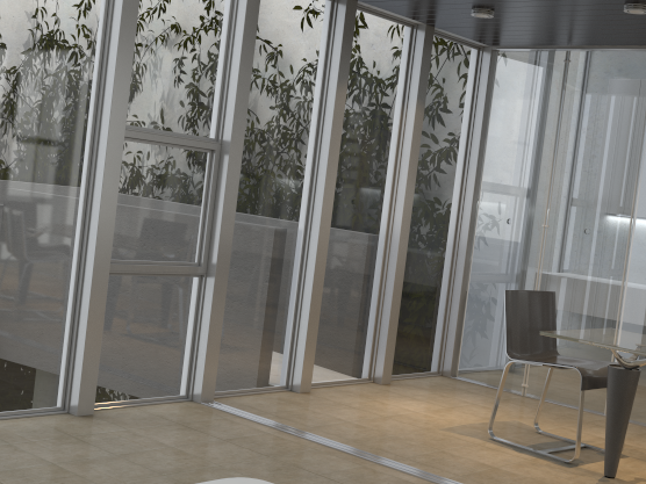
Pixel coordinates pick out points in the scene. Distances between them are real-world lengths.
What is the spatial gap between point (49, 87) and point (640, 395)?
462 cm

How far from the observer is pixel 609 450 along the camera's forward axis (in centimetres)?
572

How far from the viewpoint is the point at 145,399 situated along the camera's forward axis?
20.2ft

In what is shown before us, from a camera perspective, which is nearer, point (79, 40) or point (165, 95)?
point (79, 40)

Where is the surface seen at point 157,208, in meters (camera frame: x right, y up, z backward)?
(-0.97, 0.20, -6.04)

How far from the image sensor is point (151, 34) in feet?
19.2

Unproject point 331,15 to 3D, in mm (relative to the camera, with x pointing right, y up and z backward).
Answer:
(58, 1534, -6966)

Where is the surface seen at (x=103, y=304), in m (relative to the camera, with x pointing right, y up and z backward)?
(-1.21, -0.35, -5.69)

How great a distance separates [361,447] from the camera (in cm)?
574

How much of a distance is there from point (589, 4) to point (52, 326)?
144 inches

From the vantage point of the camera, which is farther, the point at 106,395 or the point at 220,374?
the point at 220,374

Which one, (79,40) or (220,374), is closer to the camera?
(79,40)

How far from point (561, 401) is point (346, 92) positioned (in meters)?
2.83

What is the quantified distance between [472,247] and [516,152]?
853mm

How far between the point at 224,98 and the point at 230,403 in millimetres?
1901

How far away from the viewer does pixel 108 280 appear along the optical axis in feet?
19.2

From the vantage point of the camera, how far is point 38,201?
5.43 m

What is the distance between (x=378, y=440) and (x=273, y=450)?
0.78m

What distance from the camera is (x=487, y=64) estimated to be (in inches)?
327

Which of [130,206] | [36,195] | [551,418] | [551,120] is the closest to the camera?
[36,195]

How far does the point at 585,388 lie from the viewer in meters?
5.92

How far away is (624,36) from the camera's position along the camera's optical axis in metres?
7.13

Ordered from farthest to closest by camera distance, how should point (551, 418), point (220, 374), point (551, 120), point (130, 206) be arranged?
point (551, 120) > point (551, 418) > point (220, 374) > point (130, 206)
